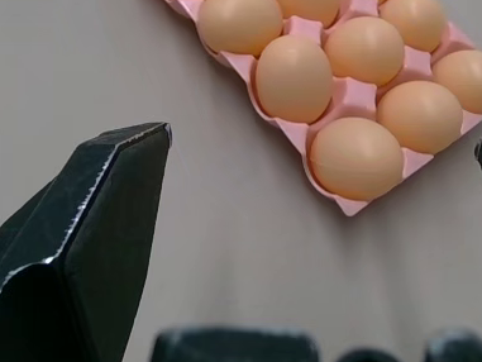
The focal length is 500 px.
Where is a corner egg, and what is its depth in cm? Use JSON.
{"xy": [241, 14], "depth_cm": 25.0}
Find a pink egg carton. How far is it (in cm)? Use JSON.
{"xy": [353, 96], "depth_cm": 25.1}
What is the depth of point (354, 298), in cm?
22.4
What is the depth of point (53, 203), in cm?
6.4
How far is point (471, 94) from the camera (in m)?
0.266
